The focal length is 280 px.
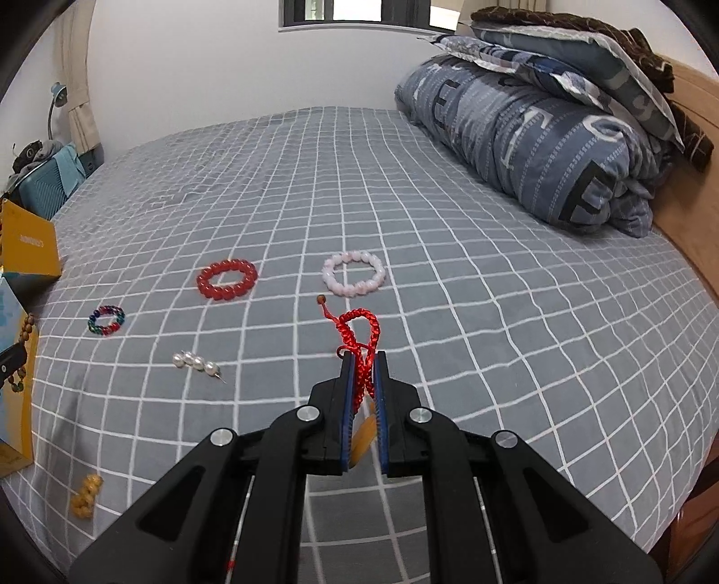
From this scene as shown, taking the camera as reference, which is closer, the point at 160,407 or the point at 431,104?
the point at 160,407

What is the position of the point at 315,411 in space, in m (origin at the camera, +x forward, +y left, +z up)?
(0.073, 0.014, -0.034)

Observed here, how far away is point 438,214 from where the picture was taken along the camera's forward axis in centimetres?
41.6

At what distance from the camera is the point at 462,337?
238 millimetres

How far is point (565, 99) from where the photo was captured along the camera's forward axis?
1.011ft

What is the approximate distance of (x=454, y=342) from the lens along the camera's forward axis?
0.767 ft

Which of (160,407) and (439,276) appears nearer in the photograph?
(160,407)

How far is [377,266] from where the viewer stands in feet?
0.980

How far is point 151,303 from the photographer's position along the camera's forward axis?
25.5 centimetres

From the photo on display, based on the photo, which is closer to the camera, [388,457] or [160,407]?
[388,457]

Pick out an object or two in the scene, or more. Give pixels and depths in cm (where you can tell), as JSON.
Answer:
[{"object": "folded quilt", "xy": [539, 135], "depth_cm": 34.5}, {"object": "red cord bracelet", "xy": [360, 333]}]

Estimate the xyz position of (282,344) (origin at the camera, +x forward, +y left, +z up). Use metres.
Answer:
(0.229, 0.072, -0.045)

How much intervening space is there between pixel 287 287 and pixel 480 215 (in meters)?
0.332

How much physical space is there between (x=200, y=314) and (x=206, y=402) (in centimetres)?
10.3

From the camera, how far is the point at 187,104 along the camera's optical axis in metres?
0.758

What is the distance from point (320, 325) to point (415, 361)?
9.1 cm

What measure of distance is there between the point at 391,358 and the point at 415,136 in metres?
0.785

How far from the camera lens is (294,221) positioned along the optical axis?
1.307 feet
